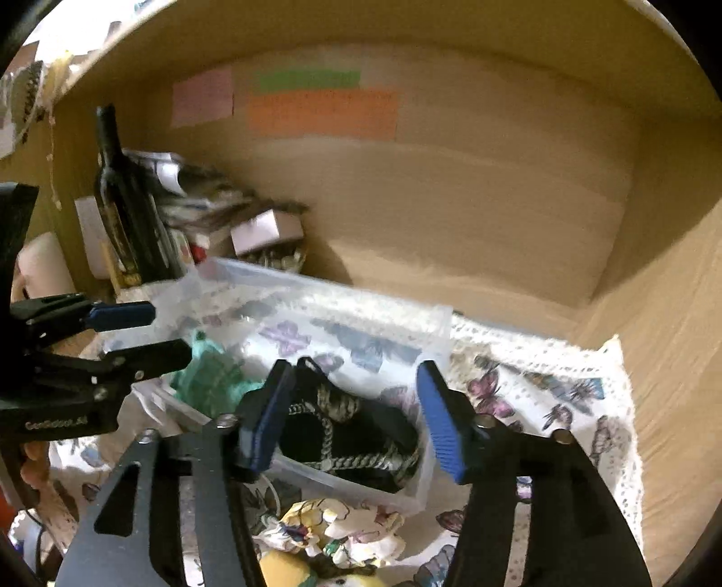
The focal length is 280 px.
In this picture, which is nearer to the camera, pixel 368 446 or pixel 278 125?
pixel 368 446

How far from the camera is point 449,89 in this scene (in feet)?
0.755

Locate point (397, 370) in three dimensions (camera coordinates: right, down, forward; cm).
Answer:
(4.2, 6.9, 26.5)

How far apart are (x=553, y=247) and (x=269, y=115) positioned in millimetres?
412

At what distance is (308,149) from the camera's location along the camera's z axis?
0.320 metres

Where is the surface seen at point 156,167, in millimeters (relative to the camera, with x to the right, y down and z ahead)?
(-242, -162, 249)

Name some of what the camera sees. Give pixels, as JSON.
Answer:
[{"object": "dark wine bottle", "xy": [121, 198]}, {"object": "clear plastic bin", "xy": [432, 320]}, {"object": "lace-edged butterfly cloth", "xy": [560, 388]}]

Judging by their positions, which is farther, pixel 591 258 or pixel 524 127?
pixel 591 258

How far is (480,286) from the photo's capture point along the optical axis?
35.0cm

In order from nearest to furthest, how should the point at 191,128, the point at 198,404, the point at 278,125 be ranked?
1. the point at 198,404
2. the point at 278,125
3. the point at 191,128

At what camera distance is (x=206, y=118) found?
0.323m

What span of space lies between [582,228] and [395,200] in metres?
0.251

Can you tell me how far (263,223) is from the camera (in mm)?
318

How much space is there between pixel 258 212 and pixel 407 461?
30.9 centimetres

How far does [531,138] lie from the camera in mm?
227

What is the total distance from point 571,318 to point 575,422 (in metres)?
0.194

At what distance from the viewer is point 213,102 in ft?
0.999

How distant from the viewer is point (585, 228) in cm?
25.4
